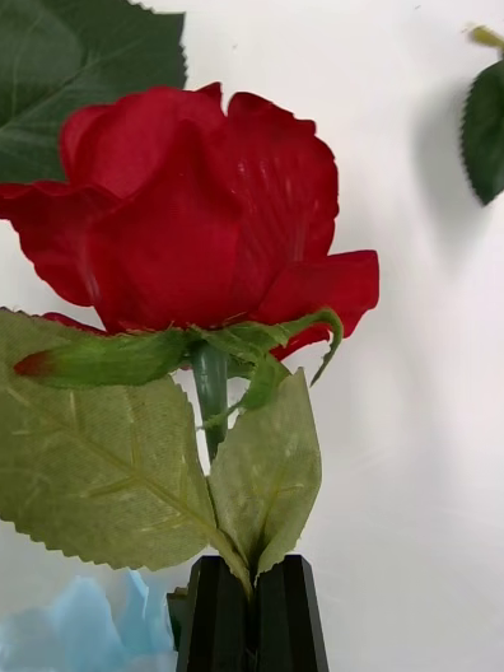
Q: Estimate the distance from the camera to the point at (x=107, y=78). Tell me briefly.
A: Roughly 17.2 cm from the viewpoint.
Q: what is distance of the point at (x=455, y=148) to the camera
Tell me briefly.
A: Somewhere near 19.3 cm.
Q: Could you check if the point at (x=475, y=558) is closer to the camera than 8 cm? Return a boolean.
A: false
Q: What's the camera depth reading for the point at (x=358, y=116)? Tell me briefly.
A: Estimated at 19.3 cm.
Q: Estimate the distance from the camera to the point at (x=463, y=7). Tell me briefly.
A: The camera is 19.7 cm from the point at (x=463, y=7).
Q: Let me check the distance from the point at (x=21, y=301) to the point at (x=358, y=116). Tell me briefly.
A: That's roughly 14.8 cm.
Q: Between the point at (x=107, y=78) and the point at (x=463, y=7), how far is it? Tell me briefly.
A: About 14.4 cm, straight-line.
